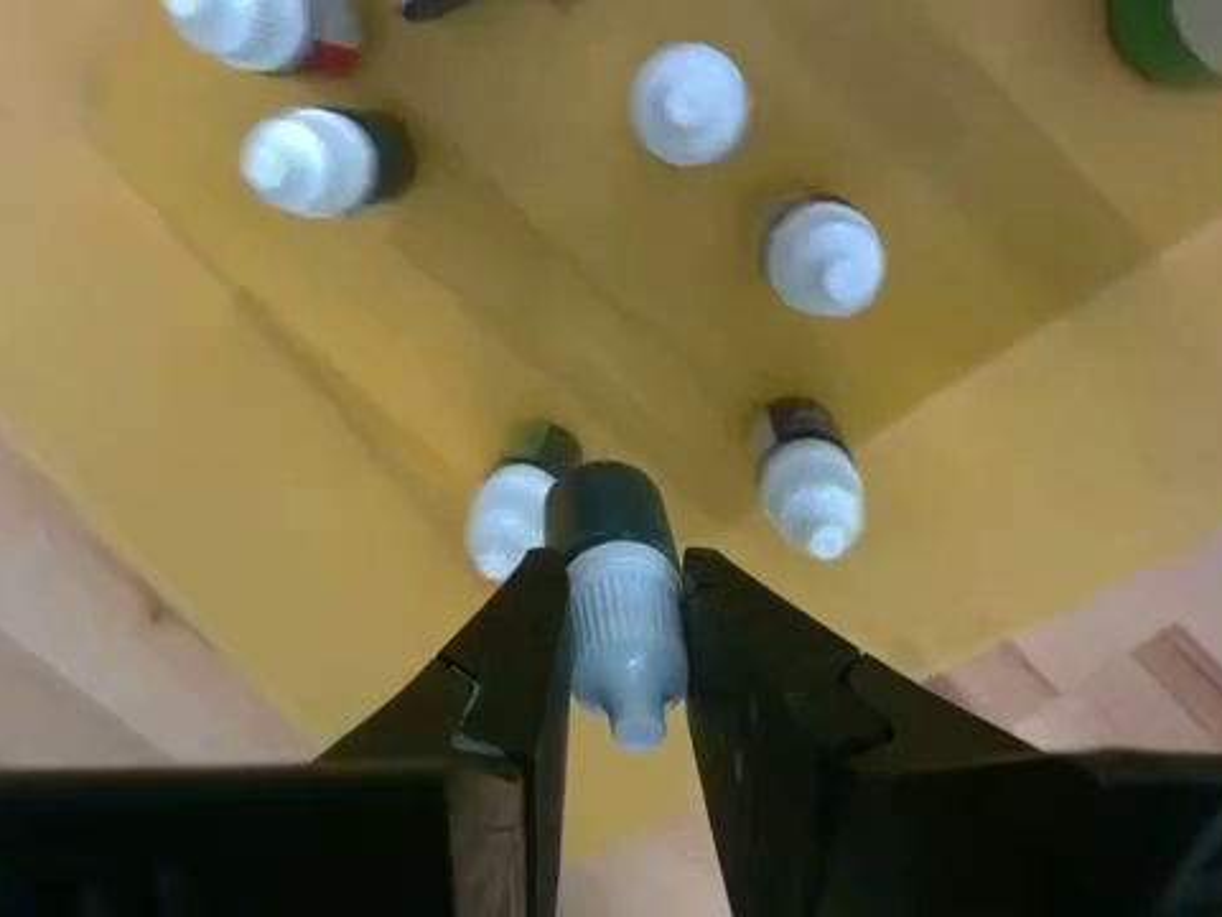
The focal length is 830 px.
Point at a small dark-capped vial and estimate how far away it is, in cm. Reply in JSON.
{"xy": [505, 531], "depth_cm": 15.1}
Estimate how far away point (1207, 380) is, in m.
0.16
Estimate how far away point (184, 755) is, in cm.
24.1
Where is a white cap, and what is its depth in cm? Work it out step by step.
Pixel: (693, 103)
Endpoints: (632, 104), (749, 104)
Apparent span = 749 - 632 = 117 px
True span ~ 1.8 cm
Distance from the camera = focal length * true span / apparent span = 830 * 1.8 / 117 = 12.8 cm
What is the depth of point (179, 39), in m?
0.17
